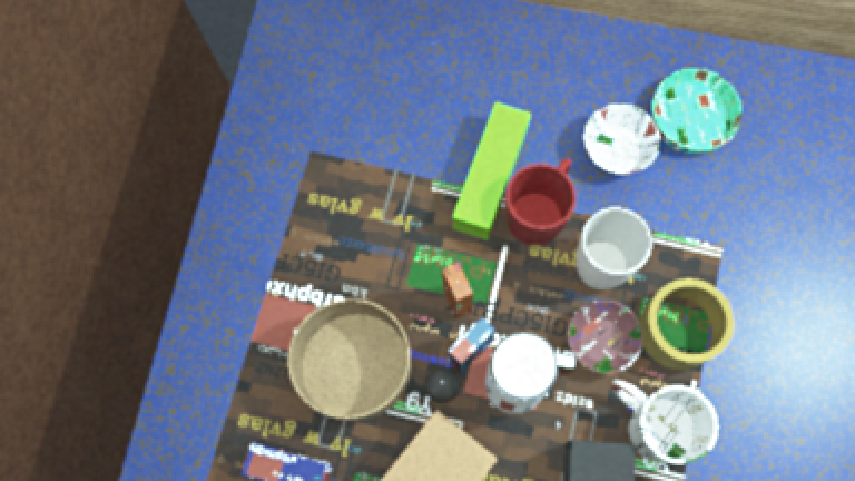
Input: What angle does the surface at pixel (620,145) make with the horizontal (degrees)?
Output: 0 deg
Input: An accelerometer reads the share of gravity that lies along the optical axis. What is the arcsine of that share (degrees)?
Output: 70 deg
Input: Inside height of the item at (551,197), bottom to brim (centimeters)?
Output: 6.6 centimeters
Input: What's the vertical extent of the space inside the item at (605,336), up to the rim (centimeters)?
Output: 2.1 centimeters
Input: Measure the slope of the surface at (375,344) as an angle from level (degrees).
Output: 0 deg
